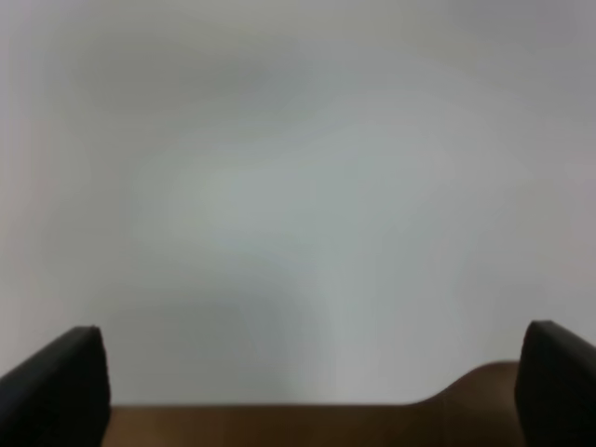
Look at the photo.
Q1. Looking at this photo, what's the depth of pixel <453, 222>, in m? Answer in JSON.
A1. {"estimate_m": 0.345}

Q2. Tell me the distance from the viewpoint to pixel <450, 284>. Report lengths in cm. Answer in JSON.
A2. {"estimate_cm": 34.3}

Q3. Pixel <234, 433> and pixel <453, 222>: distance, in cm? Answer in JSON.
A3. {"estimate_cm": 18.3}

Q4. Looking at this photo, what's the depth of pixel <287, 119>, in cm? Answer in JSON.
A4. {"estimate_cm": 35.2}

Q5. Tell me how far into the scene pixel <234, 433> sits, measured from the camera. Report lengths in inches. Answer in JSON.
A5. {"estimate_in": 13.4}

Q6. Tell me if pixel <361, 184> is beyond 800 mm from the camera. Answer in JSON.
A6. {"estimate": false}

